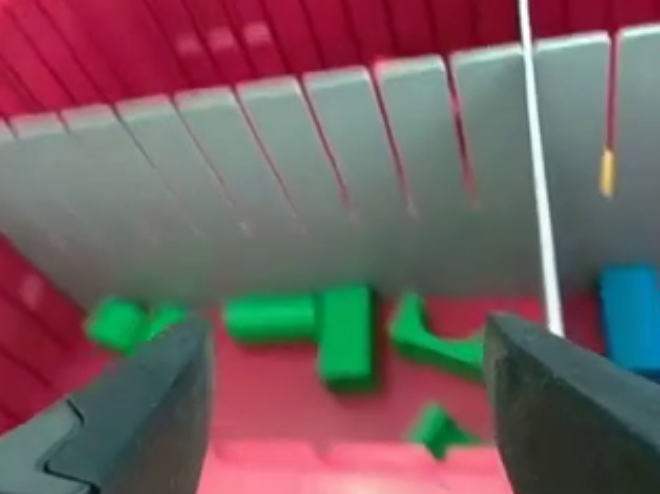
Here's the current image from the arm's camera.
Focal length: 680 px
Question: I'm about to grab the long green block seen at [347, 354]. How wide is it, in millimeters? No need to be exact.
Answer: 30

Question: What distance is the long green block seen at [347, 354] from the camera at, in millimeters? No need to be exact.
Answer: 376

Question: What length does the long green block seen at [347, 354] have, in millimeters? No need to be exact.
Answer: 60

